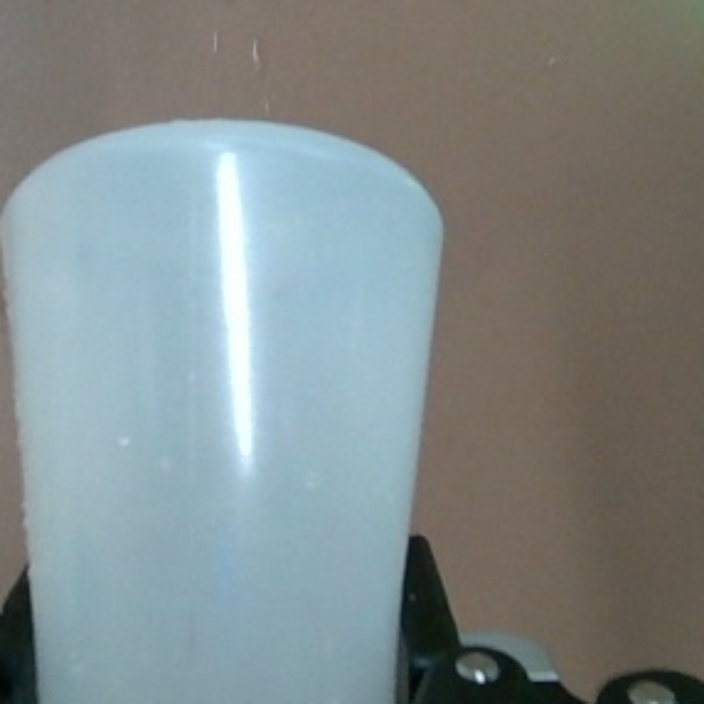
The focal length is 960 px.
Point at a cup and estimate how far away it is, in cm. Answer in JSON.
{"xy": [222, 284], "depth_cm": 11.9}
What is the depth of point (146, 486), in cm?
12.0
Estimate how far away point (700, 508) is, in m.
0.48
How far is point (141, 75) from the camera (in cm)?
38.6
